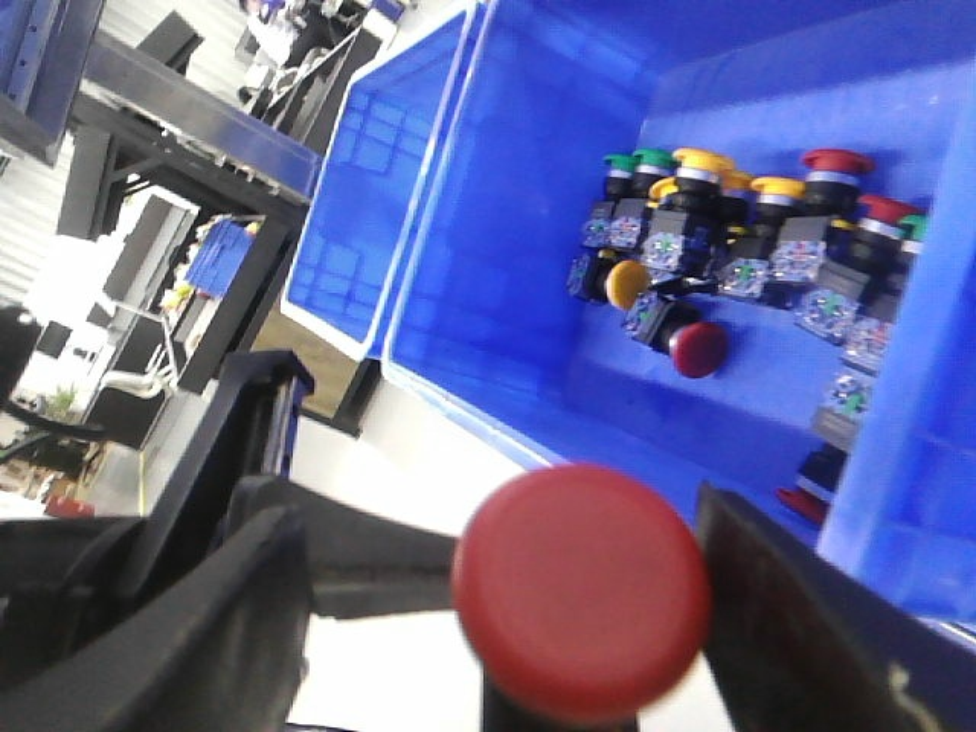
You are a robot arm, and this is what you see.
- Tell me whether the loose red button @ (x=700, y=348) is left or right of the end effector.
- right
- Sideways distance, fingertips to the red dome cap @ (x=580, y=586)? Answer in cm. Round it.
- right by 1 cm
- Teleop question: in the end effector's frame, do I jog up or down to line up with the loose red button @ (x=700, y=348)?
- down
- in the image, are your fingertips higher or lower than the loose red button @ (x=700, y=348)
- lower
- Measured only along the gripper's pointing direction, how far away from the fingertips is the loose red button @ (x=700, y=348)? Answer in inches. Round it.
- 14 in
